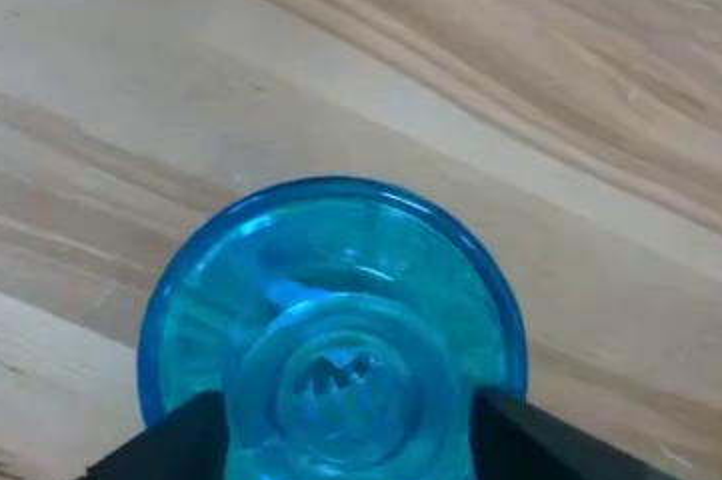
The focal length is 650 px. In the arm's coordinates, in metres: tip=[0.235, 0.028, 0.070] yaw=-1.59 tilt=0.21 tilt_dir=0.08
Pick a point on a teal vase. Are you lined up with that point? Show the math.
Teal vase: at (333, 363)
Going straight down, the gripper lands at: (347, 407)
Gap right in the image ≈ -0.003 m
Gap up in the image ≈ 0.008 m
Image right, in the arm's axes = (cos(yaw), sin(yaw)) = (cos(-1.59), sin(-1.59)) = (-0.019, -1.000)
Image up, in the arm's axes = (-sin(yaw), cos(yaw)) = (1.000, -0.019)
Move = gap right × image right + gap up × image up = -0.003 × (-0.019, -1.000) + 0.008 × (1.000, -0.019) = (0.008, 0.003) m
Target = tip + move = (0.235, 0.028) + (0.008, 0.003) = (0.243, 0.031) m
Distance to move = √(0.008² + 0.003²) = 0.009 m
Lined up (within 0.02 m)? 0.009 < 0.02, so yes
